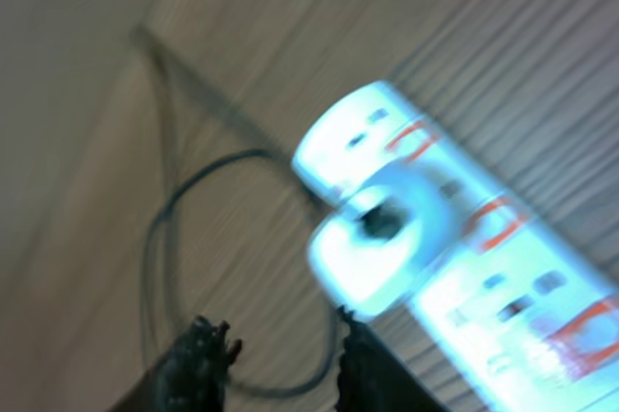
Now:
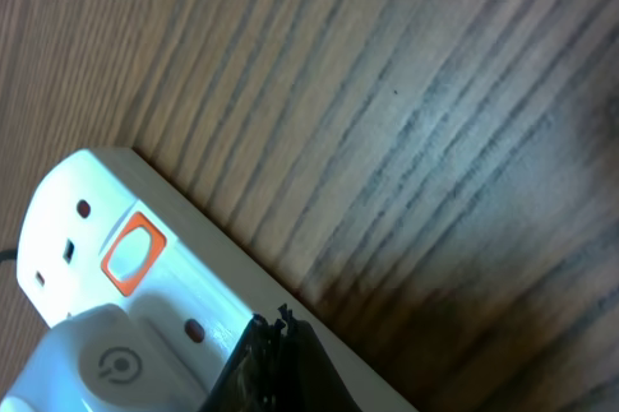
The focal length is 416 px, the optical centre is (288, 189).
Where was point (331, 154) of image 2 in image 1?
[552, 105]
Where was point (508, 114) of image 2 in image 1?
out of view
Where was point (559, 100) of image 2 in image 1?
out of view
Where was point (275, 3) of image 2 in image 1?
[533, 16]
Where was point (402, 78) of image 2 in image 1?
[613, 67]
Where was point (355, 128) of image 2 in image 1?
[573, 92]
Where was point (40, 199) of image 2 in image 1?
[341, 106]
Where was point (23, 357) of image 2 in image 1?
[240, 227]
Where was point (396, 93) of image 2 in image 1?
[606, 75]
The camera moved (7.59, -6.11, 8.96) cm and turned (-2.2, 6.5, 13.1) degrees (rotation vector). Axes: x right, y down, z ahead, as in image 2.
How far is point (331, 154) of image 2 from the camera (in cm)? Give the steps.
In image 1: (552, 105)
Lens distortion: small
Without the rotation = (552, 105) rotated by (2.2, -6.5, -13.1) degrees = (467, 44)
Parallax in x = 467 − 331 = 136 px
Pixels from centre = 467 − 288 = 179 px
Depth = (focal length × move right − pixels from centre × move ahead) ÷ parallax = (416 × 7.59 − 179 × 8.96) ÷ 136 = (3157.44 − 1603.84) ÷ 136 = 1553.6 ÷ 136 = 11.4 cm
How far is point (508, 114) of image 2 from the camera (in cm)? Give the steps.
In image 1: out of view, so can't triangulate
Estimated depth ≈ 8.7 cm
